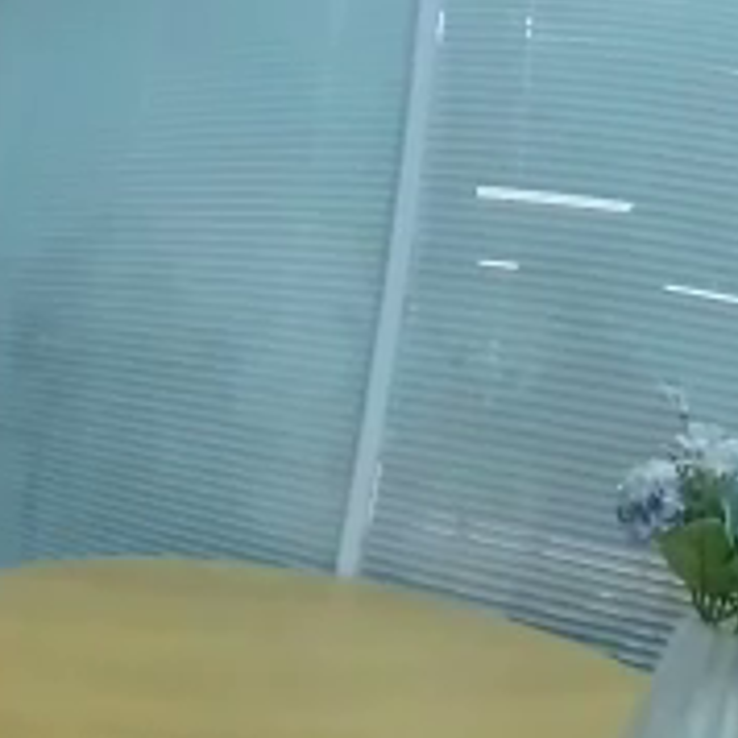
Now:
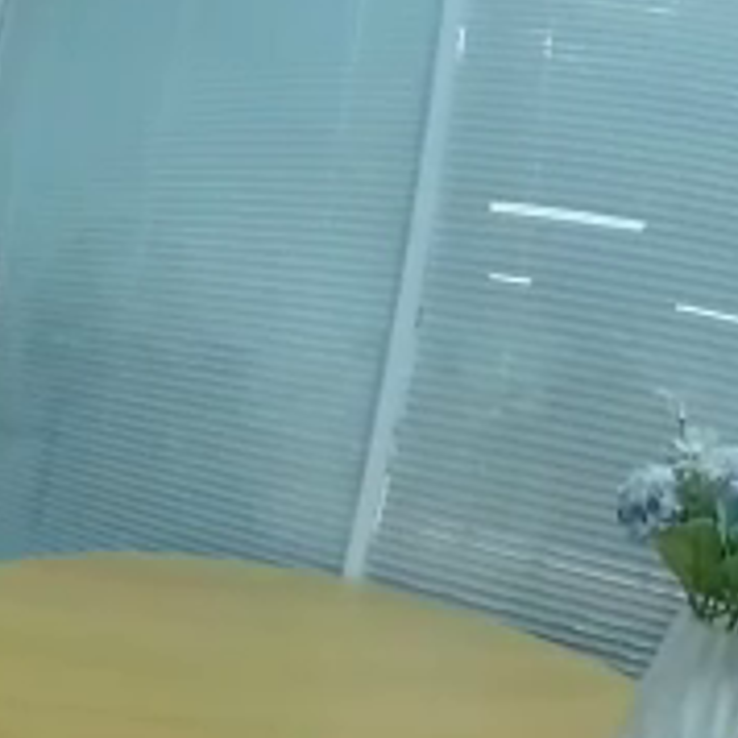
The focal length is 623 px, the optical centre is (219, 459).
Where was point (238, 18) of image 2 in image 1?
[213, 8]
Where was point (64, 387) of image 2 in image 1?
[48, 390]
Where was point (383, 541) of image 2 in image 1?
[377, 535]
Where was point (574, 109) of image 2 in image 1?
[557, 90]
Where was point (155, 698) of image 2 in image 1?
[143, 711]
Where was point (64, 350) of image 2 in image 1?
[47, 352]
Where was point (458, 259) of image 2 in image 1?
[444, 245]
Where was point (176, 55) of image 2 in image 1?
[151, 49]
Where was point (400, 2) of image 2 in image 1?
out of view
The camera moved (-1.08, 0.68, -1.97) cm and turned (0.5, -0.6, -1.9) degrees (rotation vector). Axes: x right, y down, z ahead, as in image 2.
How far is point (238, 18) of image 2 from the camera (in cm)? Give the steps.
Match in image 1: (213, 8)
Lens distortion: too large to triangulate
Estimated depth ~ 111.2 cm
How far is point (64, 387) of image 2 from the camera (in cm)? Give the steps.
Match in image 1: (48, 390)
Lens distortion: small
With the camera's turn undone = (48, 390) rotated by (-0.5, 0.6, 1.9) degrees = (57, 390)
Shift in x = 57 - 64 = -7 px, too small to triangulate
Estimated depth ~ 132.3 cm
